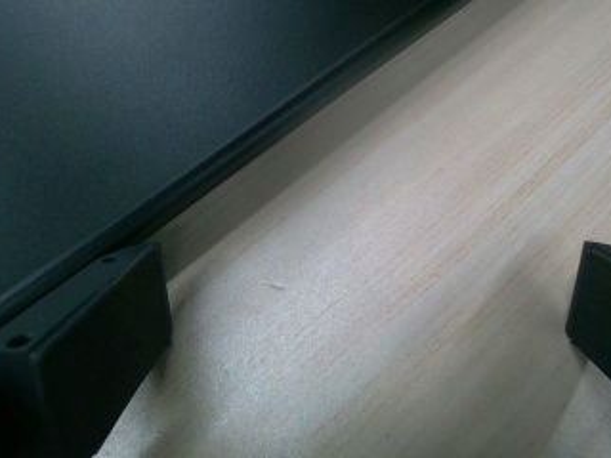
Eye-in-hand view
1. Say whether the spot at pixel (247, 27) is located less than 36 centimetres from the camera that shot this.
Yes
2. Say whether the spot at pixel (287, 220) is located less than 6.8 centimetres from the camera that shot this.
No
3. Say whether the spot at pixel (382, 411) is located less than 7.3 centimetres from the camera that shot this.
No
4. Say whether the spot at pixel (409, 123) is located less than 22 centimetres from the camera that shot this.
Yes
